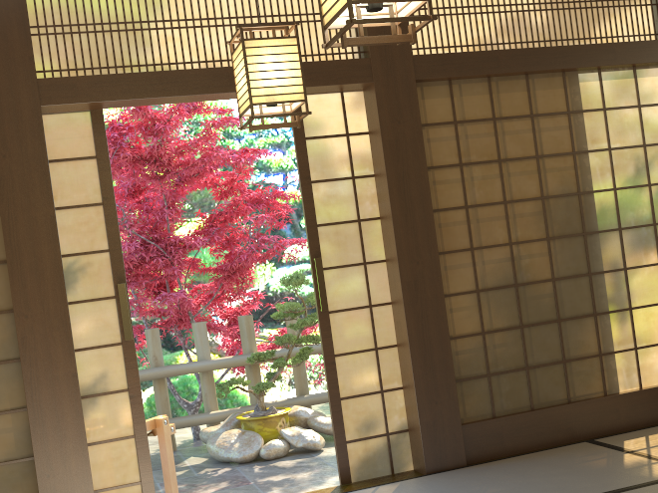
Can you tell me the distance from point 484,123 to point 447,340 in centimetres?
131

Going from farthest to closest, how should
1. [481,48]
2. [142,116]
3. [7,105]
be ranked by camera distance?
1. [142,116]
2. [481,48]
3. [7,105]

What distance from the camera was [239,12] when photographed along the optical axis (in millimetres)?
4874

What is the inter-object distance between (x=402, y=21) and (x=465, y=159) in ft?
10.1

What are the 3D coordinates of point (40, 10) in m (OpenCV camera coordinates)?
(-1.48, -1.21, 4.57)

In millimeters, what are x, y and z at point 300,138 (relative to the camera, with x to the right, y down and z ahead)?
(-161, -609, 5035)

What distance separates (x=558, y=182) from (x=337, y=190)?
1383mm

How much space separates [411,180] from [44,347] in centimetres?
216

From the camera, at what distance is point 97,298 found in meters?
4.66

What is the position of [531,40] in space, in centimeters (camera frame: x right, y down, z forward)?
(123, -125, 539)

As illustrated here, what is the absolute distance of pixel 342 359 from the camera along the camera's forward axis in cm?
504

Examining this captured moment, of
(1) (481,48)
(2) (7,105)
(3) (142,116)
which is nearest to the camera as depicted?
(2) (7,105)

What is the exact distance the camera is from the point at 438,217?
16.9ft

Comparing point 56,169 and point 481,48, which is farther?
point 481,48

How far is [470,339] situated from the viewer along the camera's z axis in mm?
5156

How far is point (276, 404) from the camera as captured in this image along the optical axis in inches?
292

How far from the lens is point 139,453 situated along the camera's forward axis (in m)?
4.67

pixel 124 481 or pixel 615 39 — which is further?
pixel 615 39

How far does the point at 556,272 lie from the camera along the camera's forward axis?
535 centimetres

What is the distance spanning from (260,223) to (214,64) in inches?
125

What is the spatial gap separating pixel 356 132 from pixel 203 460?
298 cm

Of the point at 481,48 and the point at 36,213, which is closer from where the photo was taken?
the point at 36,213

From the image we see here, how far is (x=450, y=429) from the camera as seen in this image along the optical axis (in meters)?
4.99
